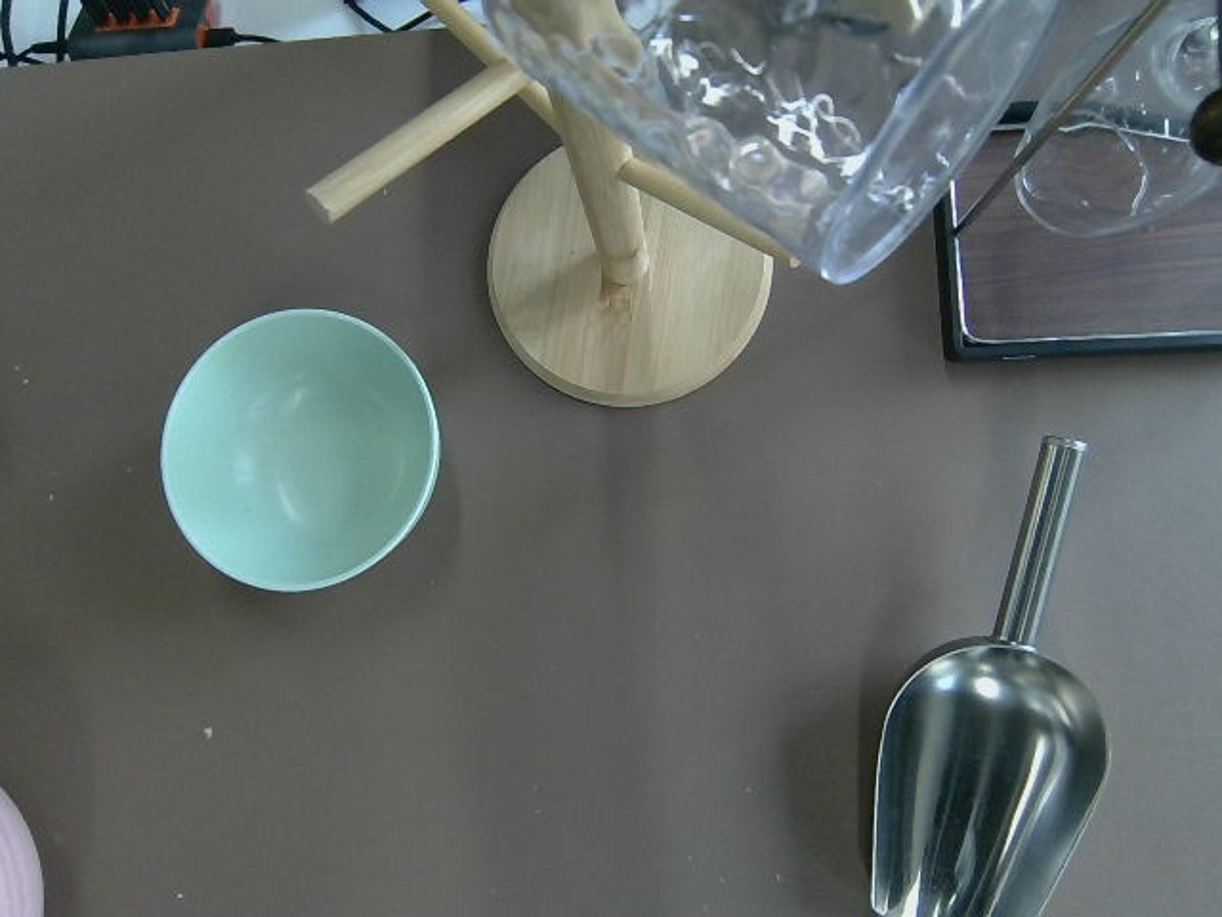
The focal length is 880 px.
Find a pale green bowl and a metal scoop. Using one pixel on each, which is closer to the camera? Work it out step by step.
Pale green bowl: pixel (300, 449), depth ≈ 46.1 cm
Metal scoop: pixel (984, 765), depth ≈ 40.7 cm
Comparison: 40.7 < 46.1
Closer to the camera: metal scoop
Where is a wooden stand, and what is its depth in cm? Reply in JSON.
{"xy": [631, 277], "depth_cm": 45.2}
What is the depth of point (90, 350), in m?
0.492
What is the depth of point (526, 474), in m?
0.463
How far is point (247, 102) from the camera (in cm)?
50.2
